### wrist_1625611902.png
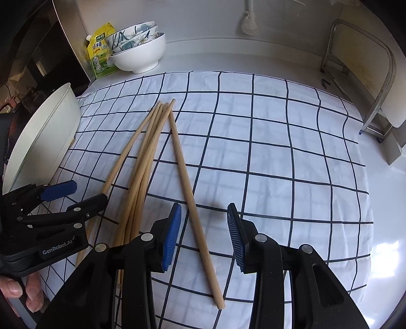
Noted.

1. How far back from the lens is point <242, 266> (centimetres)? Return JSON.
{"answer_cm": 6.8}
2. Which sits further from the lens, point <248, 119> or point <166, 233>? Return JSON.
{"answer": "point <248, 119>"}
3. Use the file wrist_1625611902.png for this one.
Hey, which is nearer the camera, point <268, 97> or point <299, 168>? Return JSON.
{"answer": "point <299, 168>"}
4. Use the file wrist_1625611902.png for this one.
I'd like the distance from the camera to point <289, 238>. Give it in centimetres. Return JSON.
{"answer_cm": 11.2}
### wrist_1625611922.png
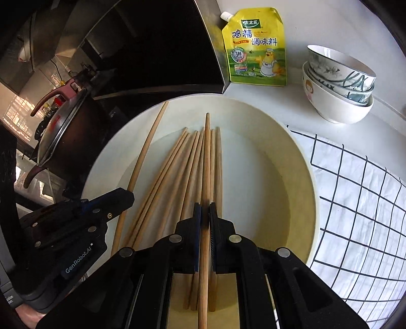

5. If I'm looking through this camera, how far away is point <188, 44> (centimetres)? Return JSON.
{"answer_cm": 22.2}
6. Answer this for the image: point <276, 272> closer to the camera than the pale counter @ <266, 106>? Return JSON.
{"answer": true}
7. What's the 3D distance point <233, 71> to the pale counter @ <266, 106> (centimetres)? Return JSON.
{"answer_cm": 11.7}
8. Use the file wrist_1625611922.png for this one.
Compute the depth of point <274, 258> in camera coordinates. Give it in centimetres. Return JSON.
{"answer_cm": 6.4}
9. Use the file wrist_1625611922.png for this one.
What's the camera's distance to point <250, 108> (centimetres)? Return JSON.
{"answer_cm": 15.6}
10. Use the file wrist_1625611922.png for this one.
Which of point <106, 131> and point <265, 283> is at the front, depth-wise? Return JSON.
{"answer": "point <265, 283>"}
